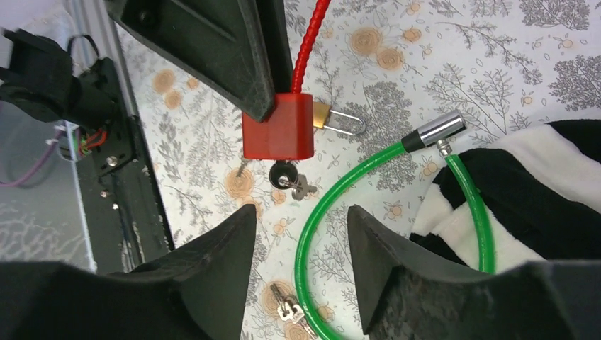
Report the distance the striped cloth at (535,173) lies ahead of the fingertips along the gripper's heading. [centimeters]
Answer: 8.5
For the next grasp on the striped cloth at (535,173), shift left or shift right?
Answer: right
